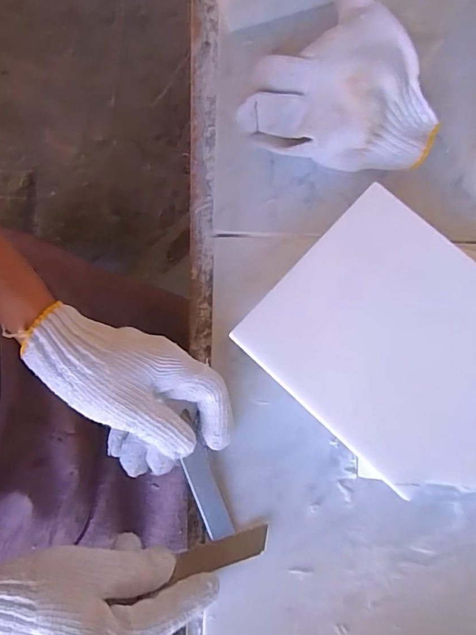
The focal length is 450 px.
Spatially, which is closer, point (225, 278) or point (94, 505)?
point (225, 278)

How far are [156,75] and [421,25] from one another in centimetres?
112.4

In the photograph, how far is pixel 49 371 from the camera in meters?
0.262

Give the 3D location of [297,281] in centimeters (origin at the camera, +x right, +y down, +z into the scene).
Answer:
(3.8, -2.4, 31.3)

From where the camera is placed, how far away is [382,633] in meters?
0.318

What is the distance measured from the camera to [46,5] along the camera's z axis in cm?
139.4

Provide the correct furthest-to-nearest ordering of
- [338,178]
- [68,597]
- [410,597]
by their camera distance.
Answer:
1. [338,178]
2. [410,597]
3. [68,597]

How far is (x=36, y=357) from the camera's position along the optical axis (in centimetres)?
26.1

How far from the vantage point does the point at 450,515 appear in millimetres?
339

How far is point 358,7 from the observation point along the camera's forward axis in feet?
1.121

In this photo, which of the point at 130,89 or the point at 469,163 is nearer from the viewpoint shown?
the point at 469,163

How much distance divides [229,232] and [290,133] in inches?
3.67

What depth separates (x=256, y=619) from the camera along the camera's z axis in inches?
12.33

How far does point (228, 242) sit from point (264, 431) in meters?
0.153

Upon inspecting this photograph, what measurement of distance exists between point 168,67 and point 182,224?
0.526 m

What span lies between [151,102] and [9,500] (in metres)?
1.212

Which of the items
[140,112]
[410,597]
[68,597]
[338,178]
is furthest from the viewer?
[140,112]

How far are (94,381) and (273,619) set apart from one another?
8.25 inches

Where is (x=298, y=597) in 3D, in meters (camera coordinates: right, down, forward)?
(0.040, 0.195, 0.318)

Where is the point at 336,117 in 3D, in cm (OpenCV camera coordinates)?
(7.0, -14.8, 35.0)

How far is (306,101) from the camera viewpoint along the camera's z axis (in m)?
0.361

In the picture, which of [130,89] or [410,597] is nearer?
[410,597]

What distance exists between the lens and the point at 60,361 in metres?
0.261
